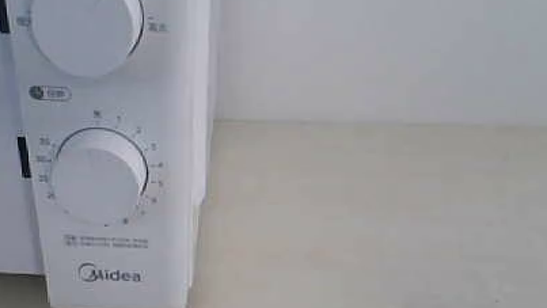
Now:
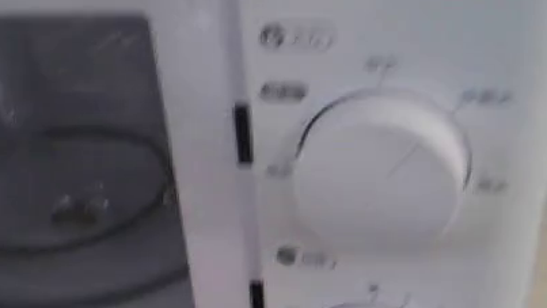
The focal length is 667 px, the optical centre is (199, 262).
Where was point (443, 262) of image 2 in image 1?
[138, 89]
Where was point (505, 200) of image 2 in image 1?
[168, 39]
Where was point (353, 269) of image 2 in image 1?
[81, 98]
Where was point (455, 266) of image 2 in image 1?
[145, 91]
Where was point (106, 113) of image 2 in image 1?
out of view
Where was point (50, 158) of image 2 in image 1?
out of view
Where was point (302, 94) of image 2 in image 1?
out of view
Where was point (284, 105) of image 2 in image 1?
out of view
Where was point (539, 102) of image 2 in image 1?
out of view
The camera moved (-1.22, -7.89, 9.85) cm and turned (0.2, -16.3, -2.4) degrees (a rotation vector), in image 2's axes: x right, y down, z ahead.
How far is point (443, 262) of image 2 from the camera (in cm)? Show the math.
In image 1: (138, 89)
Lens distortion: small
With the camera's turn undone = (138, 89) rotated by (-0.2, 16.3, 2.4) degrees = (337, 90)
Parallax in y = 90 - 262 = -172 px
Pixels from centre = 90 - 262 = -172 px
Depth = (focal length * move down - pixels from centre * move ahead) / parallax = (667 * (-7.89) - (-172) * 9.85) / (-172) = (-5262.63 - (-1694.2)) / (-172) = -3568.43 / (-172) = 20.7 cm
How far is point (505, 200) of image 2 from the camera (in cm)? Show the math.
In image 1: (168, 39)
Lens distortion: small
With the camera's turn undone = (168, 39) rotated by (-0.2, 16.3, 2.4) degrees = (370, 38)
Parallax in y = 38 - 200 = -162 px
Pixels from centre = 38 - 262 = -224 px
Depth = (focal length * move down - pixels from centre * move ahead) / parallax = (667 * (-7.89) - (-224) * 9.85) / (-162) = (-5262.63 - (-2206.4)) / (-162) = -3056.23 / (-162) = 18.9 cm
